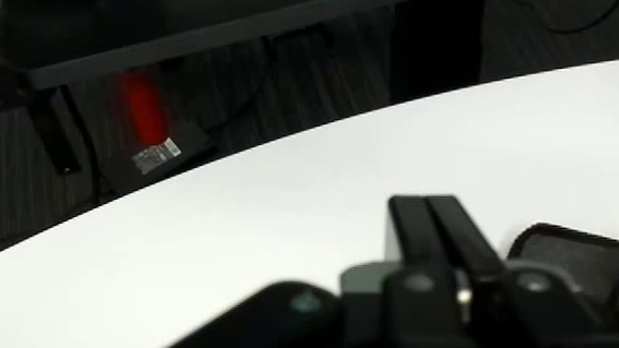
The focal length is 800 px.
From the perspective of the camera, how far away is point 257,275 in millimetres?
438

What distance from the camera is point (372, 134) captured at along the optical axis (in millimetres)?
493

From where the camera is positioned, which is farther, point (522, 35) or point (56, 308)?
point (522, 35)

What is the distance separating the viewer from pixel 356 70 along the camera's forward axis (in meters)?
1.518

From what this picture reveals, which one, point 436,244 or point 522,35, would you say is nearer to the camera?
point 436,244

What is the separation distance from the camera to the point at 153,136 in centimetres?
57.8

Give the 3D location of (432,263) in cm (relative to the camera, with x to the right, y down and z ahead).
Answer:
(2.0, 1.5, 13.5)

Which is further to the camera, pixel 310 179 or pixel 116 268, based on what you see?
pixel 310 179

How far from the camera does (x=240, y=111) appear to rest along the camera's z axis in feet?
4.823

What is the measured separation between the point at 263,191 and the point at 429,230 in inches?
12.84

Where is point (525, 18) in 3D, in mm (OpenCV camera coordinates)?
(419, -305, 1573)

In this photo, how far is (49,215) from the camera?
138.0cm

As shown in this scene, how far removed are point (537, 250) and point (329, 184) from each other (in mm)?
122

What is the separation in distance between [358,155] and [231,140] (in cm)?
96.5

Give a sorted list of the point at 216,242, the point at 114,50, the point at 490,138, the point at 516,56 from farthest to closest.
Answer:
the point at 516,56 > the point at 490,138 > the point at 216,242 > the point at 114,50

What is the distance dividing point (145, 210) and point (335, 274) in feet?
0.394

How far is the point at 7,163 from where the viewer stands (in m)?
1.457

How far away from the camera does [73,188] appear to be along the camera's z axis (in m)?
1.413

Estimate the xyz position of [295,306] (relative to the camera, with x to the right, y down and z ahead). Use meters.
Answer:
(-0.002, 0.019, 0.118)

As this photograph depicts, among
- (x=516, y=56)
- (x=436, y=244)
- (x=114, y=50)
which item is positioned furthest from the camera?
(x=516, y=56)

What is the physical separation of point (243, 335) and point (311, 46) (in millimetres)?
1481

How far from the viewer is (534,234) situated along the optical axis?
1.434 ft

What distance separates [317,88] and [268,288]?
138.7 centimetres
